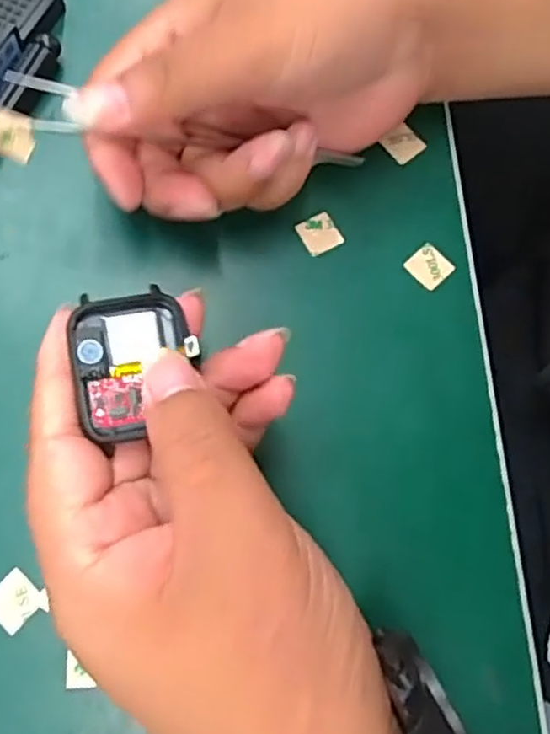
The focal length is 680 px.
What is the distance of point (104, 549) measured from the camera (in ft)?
0.597

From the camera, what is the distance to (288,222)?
27.8 cm

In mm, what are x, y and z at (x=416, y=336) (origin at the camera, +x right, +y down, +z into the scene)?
(55, -14, 278)

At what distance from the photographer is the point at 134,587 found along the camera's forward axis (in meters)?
0.178

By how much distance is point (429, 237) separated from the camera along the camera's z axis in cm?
28.6

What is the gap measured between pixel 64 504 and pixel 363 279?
0.501 ft

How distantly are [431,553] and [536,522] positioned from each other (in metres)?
0.187

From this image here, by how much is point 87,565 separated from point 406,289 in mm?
167

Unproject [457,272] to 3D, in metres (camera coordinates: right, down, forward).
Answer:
(0.074, -0.041, 0.284)

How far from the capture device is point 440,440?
27.1 cm

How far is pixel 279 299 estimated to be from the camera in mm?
276

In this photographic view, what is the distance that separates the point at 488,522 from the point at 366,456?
0.049 m

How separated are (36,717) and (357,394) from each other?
158mm

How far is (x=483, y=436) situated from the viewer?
27.4 cm

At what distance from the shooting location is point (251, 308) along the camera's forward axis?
0.275m

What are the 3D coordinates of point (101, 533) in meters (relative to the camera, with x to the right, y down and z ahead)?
(-0.047, 0.043, 0.184)

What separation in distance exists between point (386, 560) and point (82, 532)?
0.116 meters

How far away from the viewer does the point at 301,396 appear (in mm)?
269
